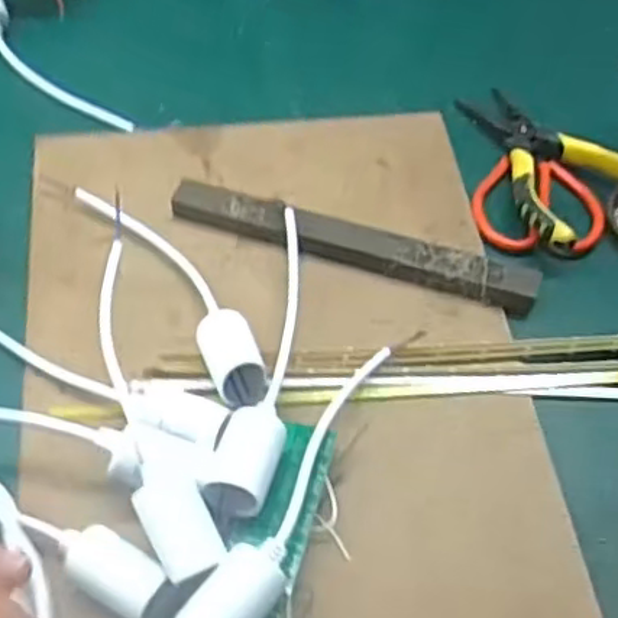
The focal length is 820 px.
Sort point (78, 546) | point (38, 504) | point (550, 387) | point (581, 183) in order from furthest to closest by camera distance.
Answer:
point (581, 183) > point (550, 387) > point (38, 504) > point (78, 546)

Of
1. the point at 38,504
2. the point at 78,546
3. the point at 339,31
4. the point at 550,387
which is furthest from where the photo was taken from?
the point at 339,31

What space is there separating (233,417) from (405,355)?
0.105 m

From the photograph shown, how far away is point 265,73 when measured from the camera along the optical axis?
0.582 m

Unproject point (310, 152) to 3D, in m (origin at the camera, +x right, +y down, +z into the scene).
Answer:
(0.001, -0.097, 0.529)

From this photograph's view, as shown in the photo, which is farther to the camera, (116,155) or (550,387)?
(116,155)

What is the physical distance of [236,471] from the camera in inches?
14.35

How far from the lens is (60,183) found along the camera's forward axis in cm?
50.9

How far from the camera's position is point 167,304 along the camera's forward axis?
0.463 meters

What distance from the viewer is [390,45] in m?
0.608

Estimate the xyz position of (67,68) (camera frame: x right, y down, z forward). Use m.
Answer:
(-0.160, -0.158, 0.572)

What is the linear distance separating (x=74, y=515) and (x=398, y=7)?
433mm

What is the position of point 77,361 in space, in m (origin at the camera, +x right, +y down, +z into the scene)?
(-0.122, 0.028, 0.436)

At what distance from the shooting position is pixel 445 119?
555mm

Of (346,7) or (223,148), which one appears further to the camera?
(346,7)

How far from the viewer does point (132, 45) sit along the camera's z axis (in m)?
0.586

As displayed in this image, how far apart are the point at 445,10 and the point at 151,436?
415 millimetres

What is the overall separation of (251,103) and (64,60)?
129mm

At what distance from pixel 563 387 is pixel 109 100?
0.343m

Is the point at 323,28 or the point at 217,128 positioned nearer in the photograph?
the point at 217,128

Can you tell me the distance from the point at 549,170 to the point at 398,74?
0.133m

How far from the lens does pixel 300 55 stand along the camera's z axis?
0.595 meters

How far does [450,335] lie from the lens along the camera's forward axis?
44.9 centimetres
